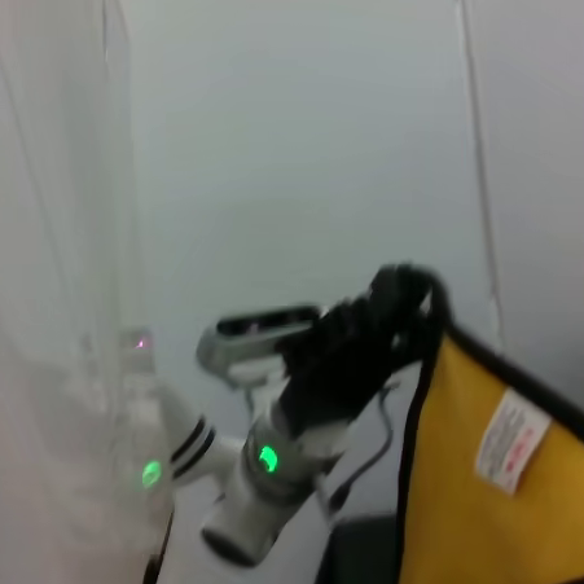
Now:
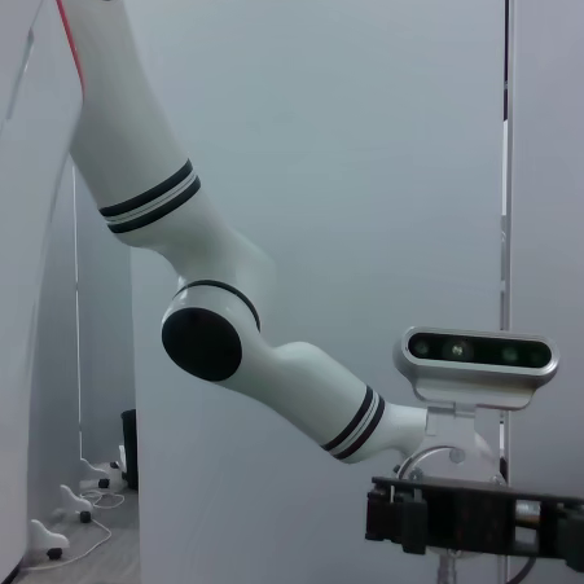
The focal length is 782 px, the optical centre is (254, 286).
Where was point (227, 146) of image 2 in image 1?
[203, 110]
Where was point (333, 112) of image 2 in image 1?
[304, 65]
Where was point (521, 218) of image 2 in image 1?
[493, 146]
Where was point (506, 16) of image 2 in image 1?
out of view
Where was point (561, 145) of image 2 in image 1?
[523, 74]
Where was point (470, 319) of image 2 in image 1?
[457, 247]
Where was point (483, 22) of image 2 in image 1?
out of view
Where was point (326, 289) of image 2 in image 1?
[318, 237]
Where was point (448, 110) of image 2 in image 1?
[415, 52]
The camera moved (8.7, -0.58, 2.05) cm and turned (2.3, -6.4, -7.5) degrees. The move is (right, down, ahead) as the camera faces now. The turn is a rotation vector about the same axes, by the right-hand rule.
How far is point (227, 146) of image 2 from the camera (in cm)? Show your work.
Match in image 1: (203, 110)
Lens distortion: small
Corrected for the turn = (203, 110) rotated by (-2.3, 6.4, 7.5) degrees = (311, 143)
Disparity in x = 311 - 227 = 84 px
Pixels from centre = 311 - 254 = 57 px
Depth = (focal length · move right - pixels from centre · move ahead) / disparity = (782 · 8.7 - 57 · 2.05) / 84 = (6803.4 - 116.85) / 84 = 6686.55 / 84 = 79.6 cm
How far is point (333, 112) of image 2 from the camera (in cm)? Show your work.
Match in image 1: (304, 65)
Lens distortion: small
Corrected for the turn = (304, 65) rotated by (-2.3, 6.4, 7.5) degrees = (418, 110)
Disparity in x = 418 - 333 = 85 px
Pixels from centre = 418 - 254 = 164 px
Depth = (focal length · move right - pixels from centre · move ahead) / disparity = (782 · 8.7 - 164 · 2.05) / 85 = (6803.4 - 336.2) / 85 = 6467.2 / 85 = 76.1 cm
